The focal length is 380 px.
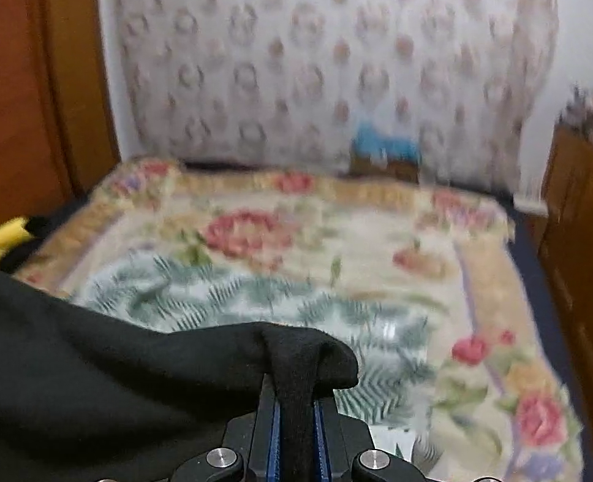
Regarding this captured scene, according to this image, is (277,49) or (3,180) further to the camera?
(277,49)

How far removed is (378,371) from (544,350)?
1.305 ft

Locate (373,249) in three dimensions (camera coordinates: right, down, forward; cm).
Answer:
(19.0, 2.0, 92.3)

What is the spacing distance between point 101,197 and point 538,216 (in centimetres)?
191.4

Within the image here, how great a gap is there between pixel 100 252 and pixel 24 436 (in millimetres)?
868

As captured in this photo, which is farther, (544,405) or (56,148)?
(56,148)

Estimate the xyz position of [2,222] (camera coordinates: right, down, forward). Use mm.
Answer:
(-918, -90, 918)

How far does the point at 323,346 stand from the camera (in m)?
0.103

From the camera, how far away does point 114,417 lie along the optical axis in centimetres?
13.7

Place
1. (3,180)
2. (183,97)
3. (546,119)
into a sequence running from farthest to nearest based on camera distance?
1. (183,97)
2. (546,119)
3. (3,180)

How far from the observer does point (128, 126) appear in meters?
2.055

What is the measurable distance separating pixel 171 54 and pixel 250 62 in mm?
453

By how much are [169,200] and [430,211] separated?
2.706 feet

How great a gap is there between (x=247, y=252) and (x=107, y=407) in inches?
30.41

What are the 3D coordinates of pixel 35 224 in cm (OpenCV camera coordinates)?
(-63.0, -5.8, 75.8)

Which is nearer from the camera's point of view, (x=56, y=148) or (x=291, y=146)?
(x=56, y=148)

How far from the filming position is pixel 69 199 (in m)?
1.188

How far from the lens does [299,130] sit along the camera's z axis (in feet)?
6.172

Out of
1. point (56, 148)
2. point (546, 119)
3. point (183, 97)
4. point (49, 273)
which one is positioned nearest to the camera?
point (49, 273)

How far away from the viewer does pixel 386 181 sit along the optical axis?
123.7cm

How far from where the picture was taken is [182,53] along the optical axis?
177.0 cm

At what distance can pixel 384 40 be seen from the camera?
1.566 metres

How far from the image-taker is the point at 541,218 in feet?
5.256
